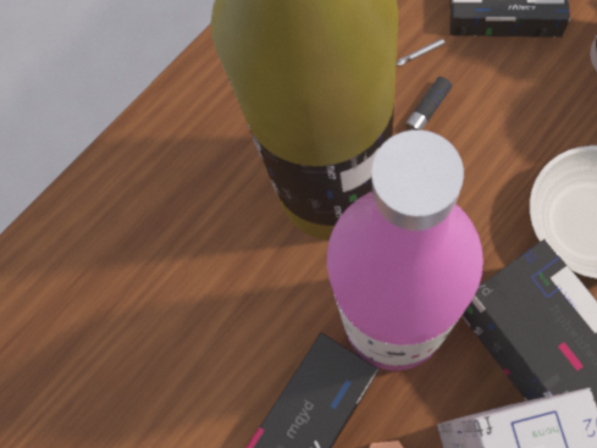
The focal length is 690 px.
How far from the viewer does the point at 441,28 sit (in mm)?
576

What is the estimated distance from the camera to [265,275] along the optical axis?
53.0 cm

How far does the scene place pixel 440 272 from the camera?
0.949 ft

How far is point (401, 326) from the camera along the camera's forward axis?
1.036 ft

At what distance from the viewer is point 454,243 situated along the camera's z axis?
29.0 cm

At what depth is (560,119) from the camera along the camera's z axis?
0.54 metres

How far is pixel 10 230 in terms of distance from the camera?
0.56 meters

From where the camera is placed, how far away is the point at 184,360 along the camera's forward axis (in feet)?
1.70

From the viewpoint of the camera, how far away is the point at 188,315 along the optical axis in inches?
20.78
